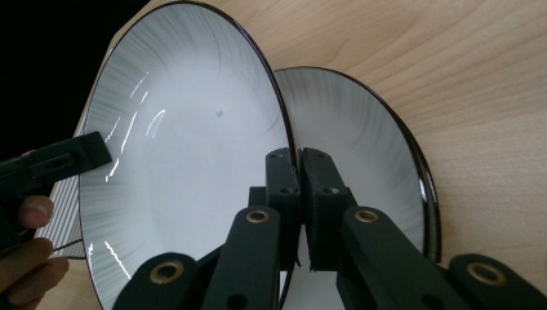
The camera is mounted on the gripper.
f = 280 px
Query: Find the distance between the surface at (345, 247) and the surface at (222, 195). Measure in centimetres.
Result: approx. 9.9cm
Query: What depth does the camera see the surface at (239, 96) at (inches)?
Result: approx. 5.5in
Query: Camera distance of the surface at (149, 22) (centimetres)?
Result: approx. 15.2cm
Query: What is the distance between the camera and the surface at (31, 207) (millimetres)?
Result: approx. 179mm
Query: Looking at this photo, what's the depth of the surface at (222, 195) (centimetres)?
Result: approx. 15.8cm
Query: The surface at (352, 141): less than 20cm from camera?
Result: yes
